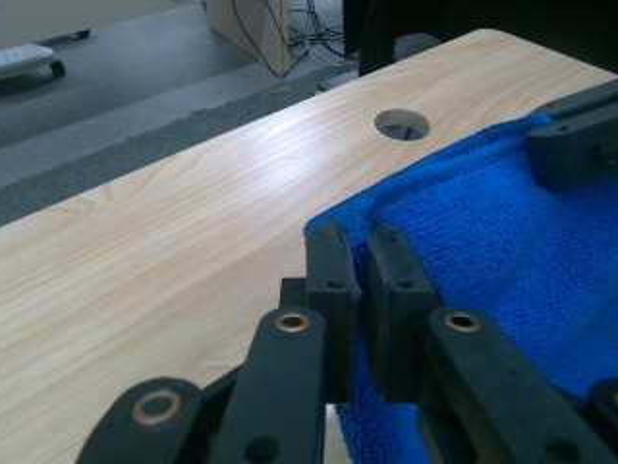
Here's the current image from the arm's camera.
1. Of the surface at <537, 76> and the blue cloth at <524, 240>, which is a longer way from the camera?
The surface at <537, 76>, I'd say.
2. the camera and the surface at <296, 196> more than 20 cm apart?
yes
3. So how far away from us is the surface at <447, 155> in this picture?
The surface at <447, 155> sits about 12.9 cm away.
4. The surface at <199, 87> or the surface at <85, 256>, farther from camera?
The surface at <199, 87> is further away.
